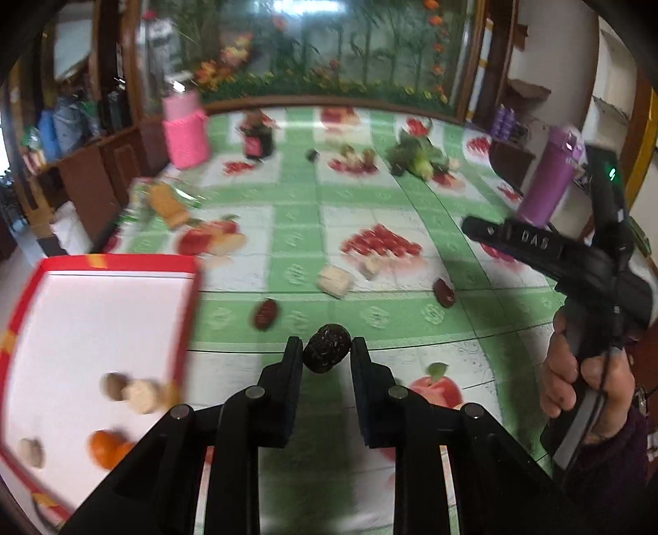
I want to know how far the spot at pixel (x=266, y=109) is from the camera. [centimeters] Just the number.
47.5
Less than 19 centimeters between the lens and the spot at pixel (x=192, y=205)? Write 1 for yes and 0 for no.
0
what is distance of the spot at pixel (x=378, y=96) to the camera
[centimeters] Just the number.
105.3
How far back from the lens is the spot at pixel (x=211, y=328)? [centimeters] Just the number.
19.5
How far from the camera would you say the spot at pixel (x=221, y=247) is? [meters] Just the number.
0.257
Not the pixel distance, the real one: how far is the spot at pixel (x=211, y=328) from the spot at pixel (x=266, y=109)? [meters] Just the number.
0.513
